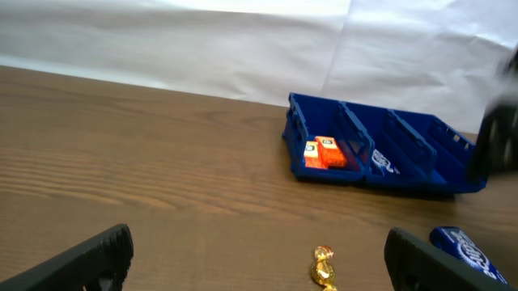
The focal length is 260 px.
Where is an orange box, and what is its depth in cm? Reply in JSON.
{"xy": [329, 153], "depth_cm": 40.5}
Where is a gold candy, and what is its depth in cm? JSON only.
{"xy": [322, 271], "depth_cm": 25.9}
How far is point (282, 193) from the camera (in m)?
0.366
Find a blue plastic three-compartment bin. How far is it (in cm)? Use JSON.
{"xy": [403, 137], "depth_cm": 43.8}
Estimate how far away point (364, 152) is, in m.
0.376
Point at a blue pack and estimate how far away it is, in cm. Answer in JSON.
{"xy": [450, 239], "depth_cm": 31.2}
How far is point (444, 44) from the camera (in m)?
0.554
